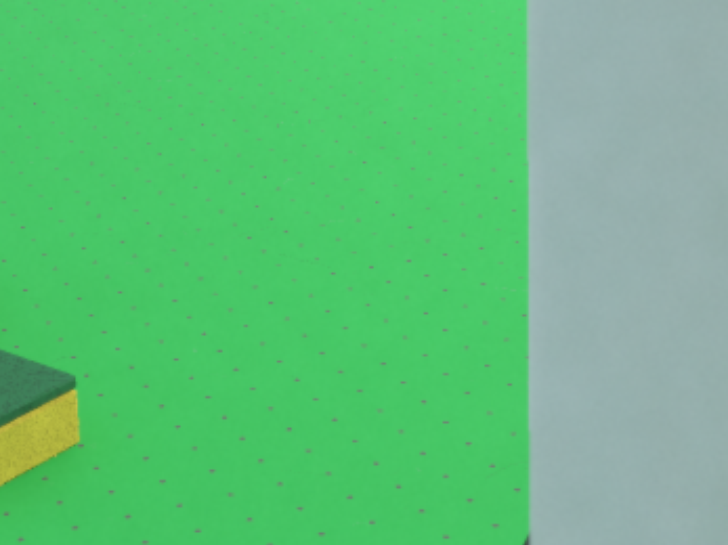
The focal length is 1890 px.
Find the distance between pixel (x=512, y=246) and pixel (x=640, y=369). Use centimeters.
78.7 cm

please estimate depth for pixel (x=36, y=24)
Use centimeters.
146.8 cm

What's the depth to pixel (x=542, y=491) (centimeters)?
28.3 cm

